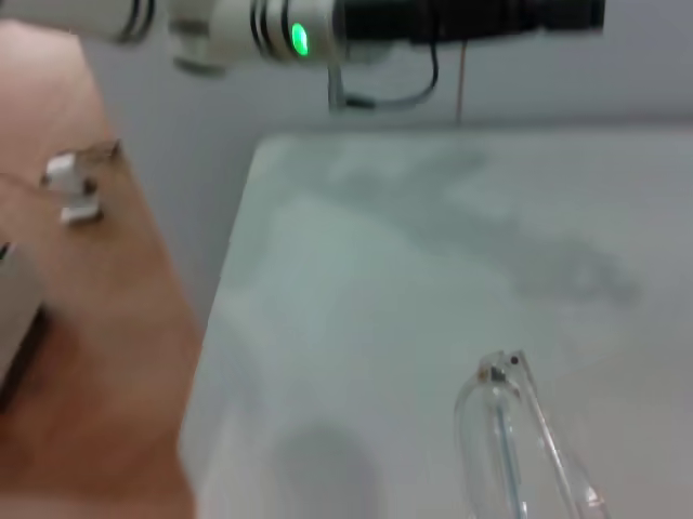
Question: distance camera point (x=509, y=297)
Answer: About 21.4 inches from the camera.

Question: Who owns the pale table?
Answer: The photo can't show who owns the table, so I can't tell.

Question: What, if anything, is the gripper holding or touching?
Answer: No gripper fingers can be clearly made out, so I can't tell whether it is holding or touching anything.

Question: Compute the depth difference, the point @ (x=96, y=356) minus point (x=676, y=174).
Answer: Around 32.7 inches, I think.

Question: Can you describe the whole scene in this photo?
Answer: A pale, smooth tabletop fills much of the view, with a clear plastic object near the bottom and a brown surface on the left. Across the top is part of a white and black robot arm with a cable, in front of a grey background. The picture is somewhat blurry, and soft shadows or reflections show on the tabletop.

